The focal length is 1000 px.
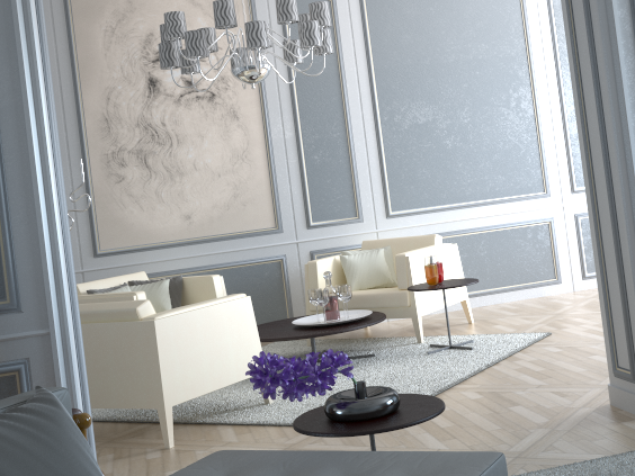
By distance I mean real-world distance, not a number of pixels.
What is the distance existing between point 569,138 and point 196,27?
2.91 m

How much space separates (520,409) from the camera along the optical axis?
13.7 feet

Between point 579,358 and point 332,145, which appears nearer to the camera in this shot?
point 579,358

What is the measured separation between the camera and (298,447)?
406 centimetres

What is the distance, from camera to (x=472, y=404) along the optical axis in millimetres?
4367

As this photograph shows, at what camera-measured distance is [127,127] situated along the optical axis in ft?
22.7

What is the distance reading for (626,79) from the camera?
12.0 ft

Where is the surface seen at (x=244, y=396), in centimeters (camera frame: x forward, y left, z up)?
(519, 36, -80)

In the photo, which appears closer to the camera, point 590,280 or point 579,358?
point 579,358

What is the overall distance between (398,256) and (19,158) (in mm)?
3216

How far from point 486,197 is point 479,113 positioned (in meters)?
0.63

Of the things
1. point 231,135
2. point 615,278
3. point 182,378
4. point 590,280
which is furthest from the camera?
point 590,280

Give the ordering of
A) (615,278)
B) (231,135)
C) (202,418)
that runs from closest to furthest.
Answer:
1. (615,278)
2. (202,418)
3. (231,135)

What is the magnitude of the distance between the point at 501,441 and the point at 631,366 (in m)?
0.58

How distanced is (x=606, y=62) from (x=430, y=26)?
374 centimetres

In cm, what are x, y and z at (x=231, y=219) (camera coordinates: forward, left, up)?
(706, 60, 13)

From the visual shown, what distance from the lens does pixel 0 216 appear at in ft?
10.7

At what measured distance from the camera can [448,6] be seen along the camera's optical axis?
7.30m

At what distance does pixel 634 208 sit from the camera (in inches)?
145

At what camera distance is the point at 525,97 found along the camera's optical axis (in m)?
7.42

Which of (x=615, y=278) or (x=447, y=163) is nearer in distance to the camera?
(x=615, y=278)

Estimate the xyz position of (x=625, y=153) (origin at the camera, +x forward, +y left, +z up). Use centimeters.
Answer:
(368, -116, 32)

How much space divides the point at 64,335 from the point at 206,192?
374cm
